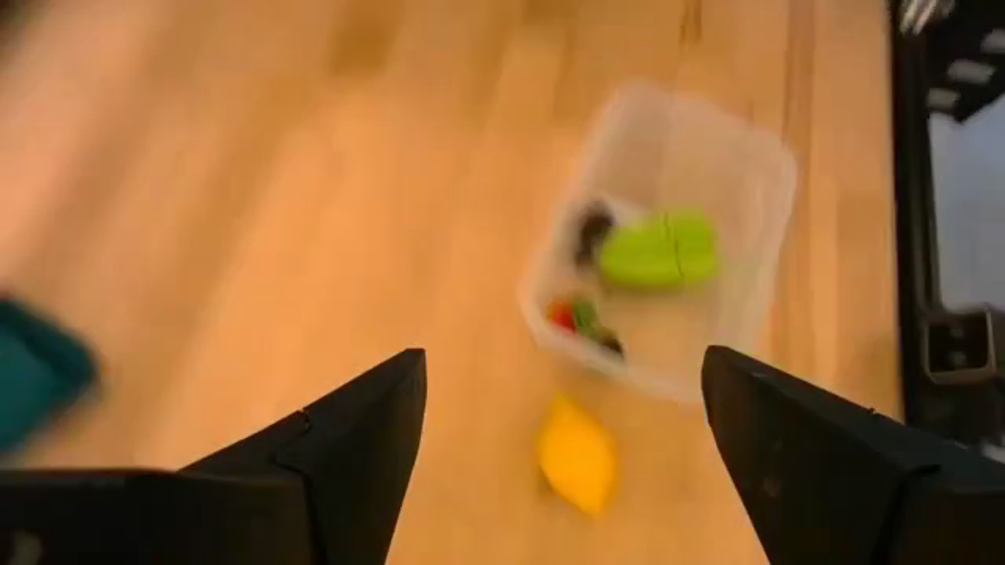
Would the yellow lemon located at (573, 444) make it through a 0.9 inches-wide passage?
Nope.
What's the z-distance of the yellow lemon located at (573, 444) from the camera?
12 inches.
